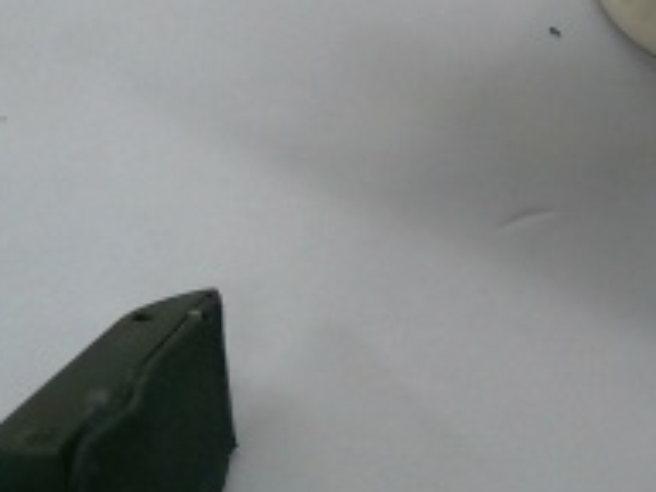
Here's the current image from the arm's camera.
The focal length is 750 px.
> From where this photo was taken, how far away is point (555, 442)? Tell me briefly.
Roughly 96 mm.
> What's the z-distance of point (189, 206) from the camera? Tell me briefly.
Somewhere near 125 mm.
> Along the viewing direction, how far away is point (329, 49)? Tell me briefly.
Close to 138 mm.
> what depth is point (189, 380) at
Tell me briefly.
Estimated at 80 mm.
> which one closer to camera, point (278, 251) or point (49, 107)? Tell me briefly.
Point (278, 251) is in front.
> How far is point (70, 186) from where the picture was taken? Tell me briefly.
Somewhere near 131 mm.
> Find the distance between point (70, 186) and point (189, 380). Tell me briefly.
Close to 62 mm.
